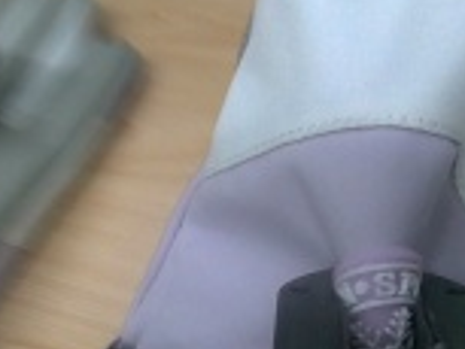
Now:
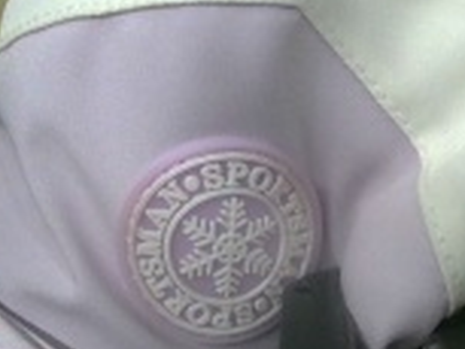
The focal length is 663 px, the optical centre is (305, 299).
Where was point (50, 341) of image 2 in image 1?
out of view
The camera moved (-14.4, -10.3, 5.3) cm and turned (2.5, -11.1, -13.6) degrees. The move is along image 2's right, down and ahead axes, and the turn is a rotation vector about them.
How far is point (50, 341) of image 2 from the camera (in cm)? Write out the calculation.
In image 1: out of view, so can't triangulate
Depth ≈ 8.8 cm
